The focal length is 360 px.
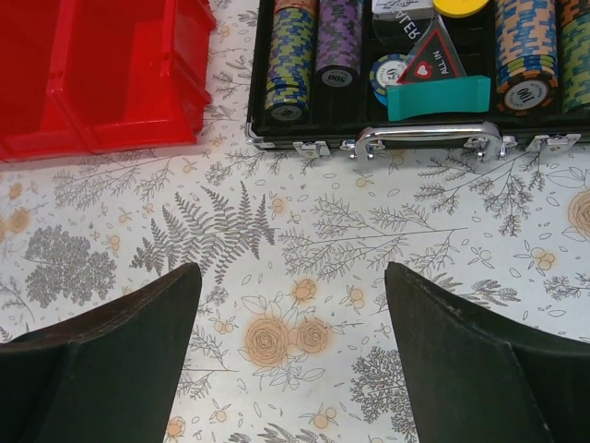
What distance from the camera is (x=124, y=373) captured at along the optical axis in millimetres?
85

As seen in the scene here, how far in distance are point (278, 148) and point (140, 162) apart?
164 millimetres

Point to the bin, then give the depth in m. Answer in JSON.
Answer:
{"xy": [93, 92], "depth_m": 0.361}

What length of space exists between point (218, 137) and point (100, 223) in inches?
6.29

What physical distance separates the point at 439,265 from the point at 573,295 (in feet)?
0.311

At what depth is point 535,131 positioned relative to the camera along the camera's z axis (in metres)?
0.256

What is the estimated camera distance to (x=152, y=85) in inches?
15.76

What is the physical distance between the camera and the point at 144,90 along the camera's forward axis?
402mm

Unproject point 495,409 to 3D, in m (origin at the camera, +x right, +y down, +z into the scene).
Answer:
(0.038, 0.035, 0.068)

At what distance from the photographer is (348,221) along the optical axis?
1.039ft

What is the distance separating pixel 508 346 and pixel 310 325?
0.832 feet

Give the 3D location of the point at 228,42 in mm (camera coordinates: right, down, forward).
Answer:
(-72, -195, 385)

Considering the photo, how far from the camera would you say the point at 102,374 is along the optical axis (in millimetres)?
75

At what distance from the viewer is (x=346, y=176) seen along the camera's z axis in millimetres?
324

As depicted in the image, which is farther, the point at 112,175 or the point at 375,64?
the point at 112,175

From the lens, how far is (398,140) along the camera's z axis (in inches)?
11.29

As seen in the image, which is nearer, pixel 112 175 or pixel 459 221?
pixel 459 221

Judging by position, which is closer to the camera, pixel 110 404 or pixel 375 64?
pixel 110 404

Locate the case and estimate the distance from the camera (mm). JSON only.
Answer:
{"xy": [318, 137], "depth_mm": 299}
